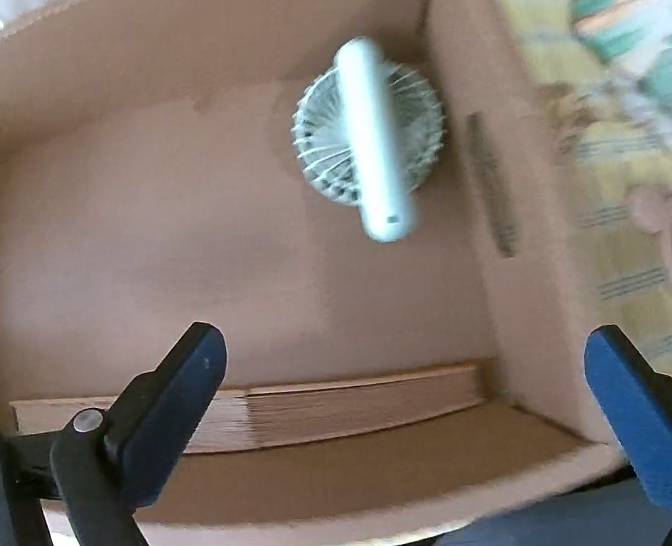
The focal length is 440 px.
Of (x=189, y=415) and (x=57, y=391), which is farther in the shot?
(x=57, y=391)

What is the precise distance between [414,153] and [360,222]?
0.052 metres

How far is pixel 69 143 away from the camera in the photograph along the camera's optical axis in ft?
0.810

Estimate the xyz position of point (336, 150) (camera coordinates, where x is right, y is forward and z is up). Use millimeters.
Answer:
(-1, 245, 70)

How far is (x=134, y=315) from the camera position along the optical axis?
241 millimetres

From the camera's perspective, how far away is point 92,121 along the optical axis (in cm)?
25.0

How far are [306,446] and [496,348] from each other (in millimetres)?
131

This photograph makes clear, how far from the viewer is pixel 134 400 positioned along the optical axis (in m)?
0.079

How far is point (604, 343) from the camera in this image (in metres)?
0.085

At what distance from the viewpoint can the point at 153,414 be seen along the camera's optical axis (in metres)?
0.077

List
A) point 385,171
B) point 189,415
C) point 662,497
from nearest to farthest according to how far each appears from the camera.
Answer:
point 662,497 < point 189,415 < point 385,171

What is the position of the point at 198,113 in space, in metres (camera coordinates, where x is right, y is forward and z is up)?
(-0.093, 0.261, 0.100)

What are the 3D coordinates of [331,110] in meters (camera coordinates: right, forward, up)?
(-0.005, 0.245, 0.095)

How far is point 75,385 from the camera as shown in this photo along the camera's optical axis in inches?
9.16

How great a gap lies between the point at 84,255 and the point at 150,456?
211 mm

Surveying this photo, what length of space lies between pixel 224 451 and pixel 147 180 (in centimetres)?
16.9

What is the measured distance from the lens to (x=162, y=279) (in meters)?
0.246

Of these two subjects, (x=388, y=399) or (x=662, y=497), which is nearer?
(x=662, y=497)

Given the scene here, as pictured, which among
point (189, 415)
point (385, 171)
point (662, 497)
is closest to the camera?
point (662, 497)

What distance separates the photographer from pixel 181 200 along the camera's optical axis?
0.253m

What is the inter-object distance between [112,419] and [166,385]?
1.4 centimetres

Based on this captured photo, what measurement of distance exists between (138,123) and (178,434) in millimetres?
235

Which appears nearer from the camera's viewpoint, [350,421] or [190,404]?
[190,404]
